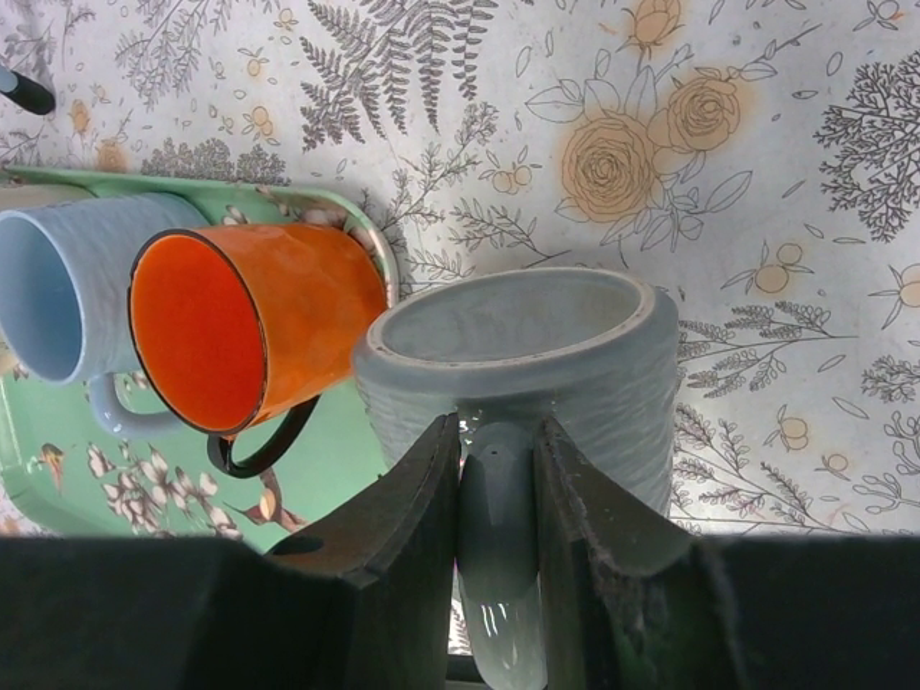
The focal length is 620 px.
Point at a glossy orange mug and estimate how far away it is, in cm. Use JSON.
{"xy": [255, 301], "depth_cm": 24.0}
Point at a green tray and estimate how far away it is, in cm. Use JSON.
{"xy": [89, 482], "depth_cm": 51.1}
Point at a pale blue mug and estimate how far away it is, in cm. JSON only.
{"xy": [61, 247], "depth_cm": 29.0}
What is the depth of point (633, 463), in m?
0.183
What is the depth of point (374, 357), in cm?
17.6
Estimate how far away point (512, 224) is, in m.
0.278
